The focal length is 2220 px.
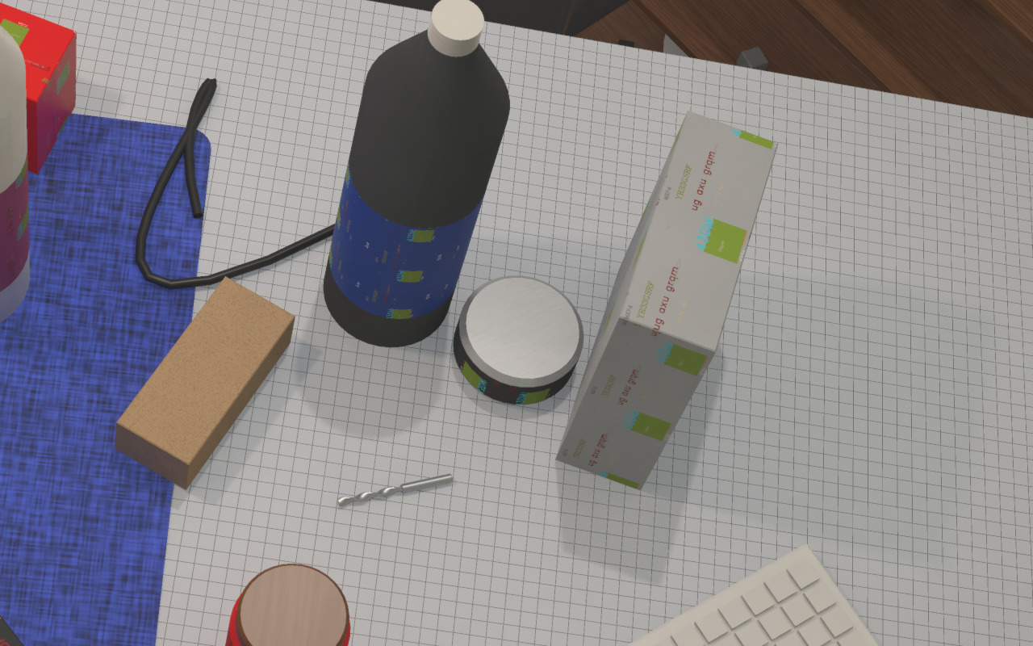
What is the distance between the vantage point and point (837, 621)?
1438 millimetres

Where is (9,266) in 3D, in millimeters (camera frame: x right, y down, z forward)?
(-321, -36, 1400)

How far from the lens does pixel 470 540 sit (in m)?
1.44

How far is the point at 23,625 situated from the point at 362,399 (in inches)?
10.56

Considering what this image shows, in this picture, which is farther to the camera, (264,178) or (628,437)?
(264,178)

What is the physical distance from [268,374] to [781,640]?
378 millimetres

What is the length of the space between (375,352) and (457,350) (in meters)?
0.06

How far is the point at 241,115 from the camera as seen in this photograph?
1.56 m

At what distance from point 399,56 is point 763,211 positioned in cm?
40.9

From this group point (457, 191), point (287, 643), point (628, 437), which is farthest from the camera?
point (628, 437)

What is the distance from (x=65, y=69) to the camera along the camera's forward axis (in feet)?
4.85

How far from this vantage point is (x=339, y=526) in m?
1.43

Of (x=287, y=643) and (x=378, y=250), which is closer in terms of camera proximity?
(x=287, y=643)

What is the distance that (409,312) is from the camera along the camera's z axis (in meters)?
1.46

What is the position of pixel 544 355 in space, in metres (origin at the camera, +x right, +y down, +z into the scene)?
(0.019, 0.022, 1.474)

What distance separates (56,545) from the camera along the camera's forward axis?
138.4 cm

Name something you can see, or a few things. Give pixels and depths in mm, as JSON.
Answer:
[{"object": "box", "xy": [668, 300], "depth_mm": 1319}]

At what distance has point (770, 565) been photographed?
1453mm
